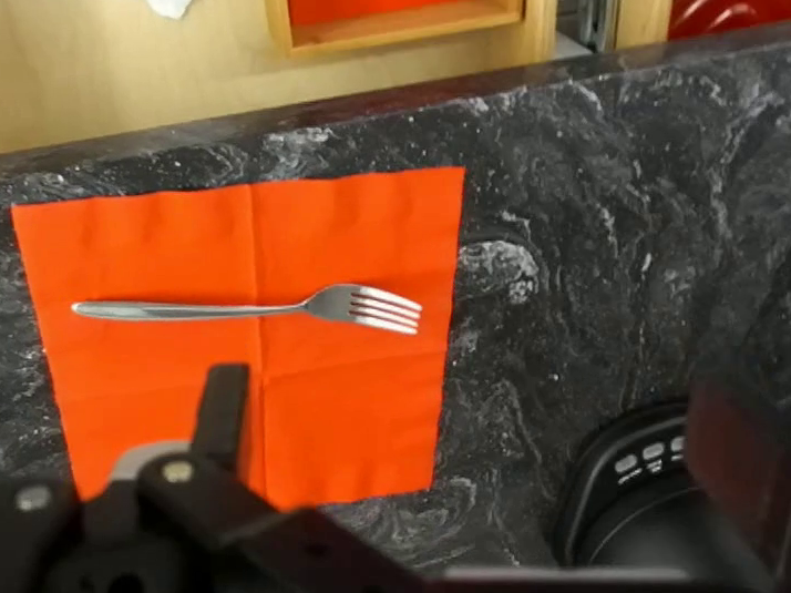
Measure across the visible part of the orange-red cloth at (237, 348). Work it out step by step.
Physical size ≈ 24.2 cm
Edges: (48, 365), (448, 330)
Size in the image = √((448 − 48)² + (365 − 330)²) = 402 px
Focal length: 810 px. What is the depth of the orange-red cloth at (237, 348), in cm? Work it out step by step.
Distance = focal length × physical size / size in the image = 810 × 24.2 / 402 = 48.8 cm
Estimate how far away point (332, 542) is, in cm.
9.2
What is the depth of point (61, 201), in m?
0.417
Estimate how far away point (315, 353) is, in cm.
50.1
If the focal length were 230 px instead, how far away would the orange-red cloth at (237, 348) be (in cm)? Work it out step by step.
Distance = focal length × physical size / size in the image = 230 × 24.2 / 402 = 13.8 cm
